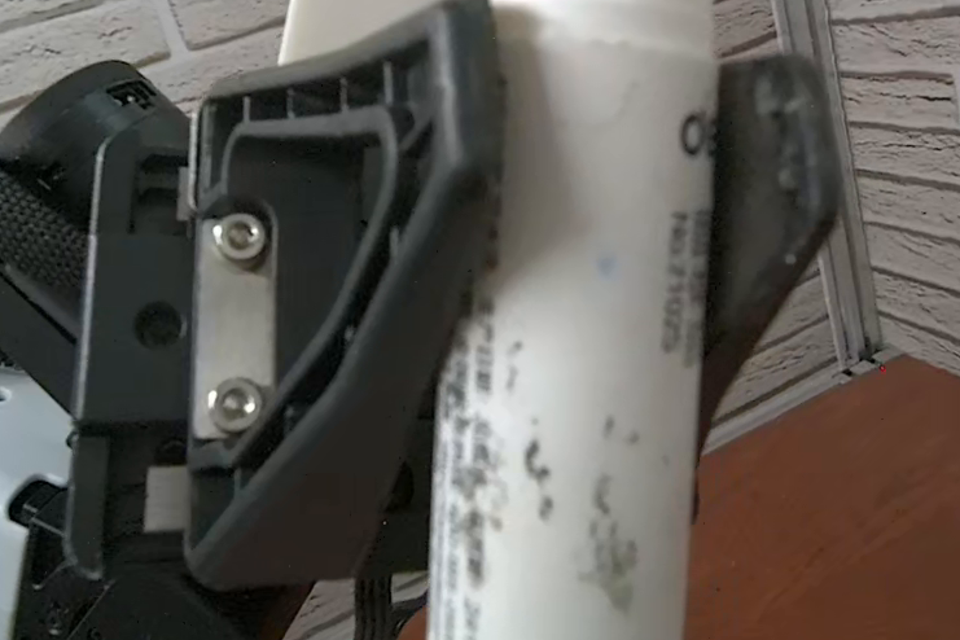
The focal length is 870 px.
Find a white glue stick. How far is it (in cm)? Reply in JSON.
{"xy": [578, 311], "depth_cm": 7.2}
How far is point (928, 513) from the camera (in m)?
0.621
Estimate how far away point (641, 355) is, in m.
0.073
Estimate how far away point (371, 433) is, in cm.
8.8
